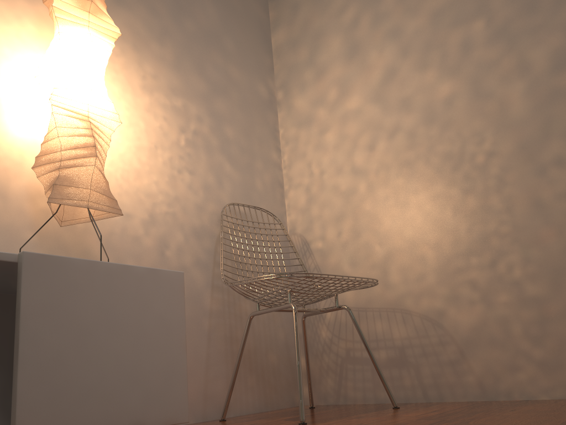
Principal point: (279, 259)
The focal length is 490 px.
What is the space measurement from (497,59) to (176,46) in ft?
4.35

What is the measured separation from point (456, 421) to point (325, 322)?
104 cm

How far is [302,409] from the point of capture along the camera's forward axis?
1477 millimetres

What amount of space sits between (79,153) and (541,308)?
1560mm

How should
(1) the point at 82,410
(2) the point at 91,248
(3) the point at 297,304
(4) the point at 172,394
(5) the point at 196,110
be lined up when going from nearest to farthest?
(1) the point at 82,410, (4) the point at 172,394, (2) the point at 91,248, (3) the point at 297,304, (5) the point at 196,110

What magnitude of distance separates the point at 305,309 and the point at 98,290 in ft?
3.00

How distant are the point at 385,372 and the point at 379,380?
0.05 metres

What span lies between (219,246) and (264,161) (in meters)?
0.60

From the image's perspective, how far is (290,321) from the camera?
2.34 meters

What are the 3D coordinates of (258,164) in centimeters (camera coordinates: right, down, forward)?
(-10, -47, 240)

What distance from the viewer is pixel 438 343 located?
6.22ft

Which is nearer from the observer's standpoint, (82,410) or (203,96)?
(82,410)

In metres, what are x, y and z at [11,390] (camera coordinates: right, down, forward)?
(-0.71, 0.35, 1.29)

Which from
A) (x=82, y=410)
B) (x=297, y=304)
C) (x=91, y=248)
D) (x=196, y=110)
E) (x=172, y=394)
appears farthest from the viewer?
(x=196, y=110)

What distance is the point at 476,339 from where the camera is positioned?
1.80 meters

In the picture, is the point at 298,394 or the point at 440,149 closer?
the point at 298,394

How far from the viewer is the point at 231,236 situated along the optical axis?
216 centimetres

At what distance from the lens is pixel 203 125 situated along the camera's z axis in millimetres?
2164

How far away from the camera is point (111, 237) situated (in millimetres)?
1697

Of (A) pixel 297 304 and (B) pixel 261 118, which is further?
(B) pixel 261 118

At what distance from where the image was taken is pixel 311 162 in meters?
2.43

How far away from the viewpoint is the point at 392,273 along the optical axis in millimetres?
2062

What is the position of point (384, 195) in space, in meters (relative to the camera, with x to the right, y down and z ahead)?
(0.46, -0.28, 2.13)
